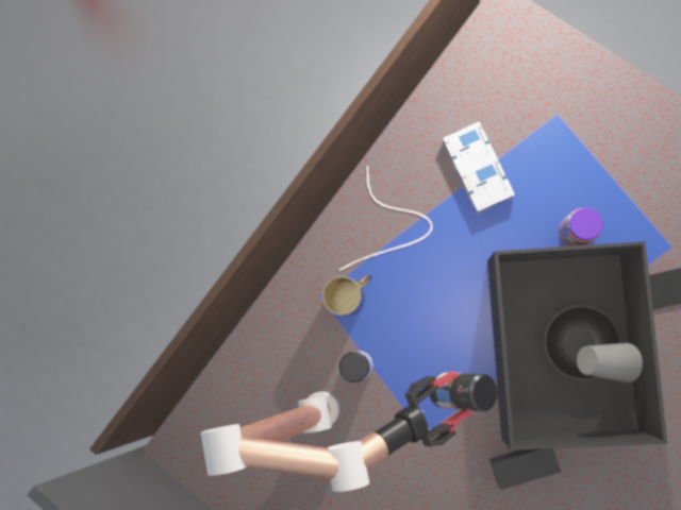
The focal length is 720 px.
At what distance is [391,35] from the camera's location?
2532 mm

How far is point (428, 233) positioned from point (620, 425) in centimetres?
59.6

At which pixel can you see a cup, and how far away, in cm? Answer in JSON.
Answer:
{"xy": [611, 361], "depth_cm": 144.4}

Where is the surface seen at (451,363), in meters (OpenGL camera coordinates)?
(0.252, -0.247, -1.621)

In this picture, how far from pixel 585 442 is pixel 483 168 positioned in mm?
628

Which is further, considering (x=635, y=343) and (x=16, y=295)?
(x=16, y=295)

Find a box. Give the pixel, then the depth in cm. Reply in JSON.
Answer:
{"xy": [478, 168], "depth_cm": 163.0}

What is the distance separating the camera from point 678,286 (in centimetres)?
157.9

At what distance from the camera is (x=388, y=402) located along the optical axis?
5.335 ft

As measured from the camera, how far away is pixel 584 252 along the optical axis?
1518 mm

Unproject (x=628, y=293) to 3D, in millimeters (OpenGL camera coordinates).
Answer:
(627, -85, -1559)

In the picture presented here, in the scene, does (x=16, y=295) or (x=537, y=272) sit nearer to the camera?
(x=537, y=272)

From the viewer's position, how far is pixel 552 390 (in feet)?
5.204

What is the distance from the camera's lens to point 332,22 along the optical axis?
8.406ft

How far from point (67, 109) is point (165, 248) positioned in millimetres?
649

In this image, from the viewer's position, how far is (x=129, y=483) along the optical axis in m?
1.475

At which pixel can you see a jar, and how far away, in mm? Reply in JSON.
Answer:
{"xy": [581, 227], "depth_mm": 1513}

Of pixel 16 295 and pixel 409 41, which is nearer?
pixel 409 41

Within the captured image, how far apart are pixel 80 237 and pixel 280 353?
1236 millimetres

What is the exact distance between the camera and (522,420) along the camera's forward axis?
5.202 feet
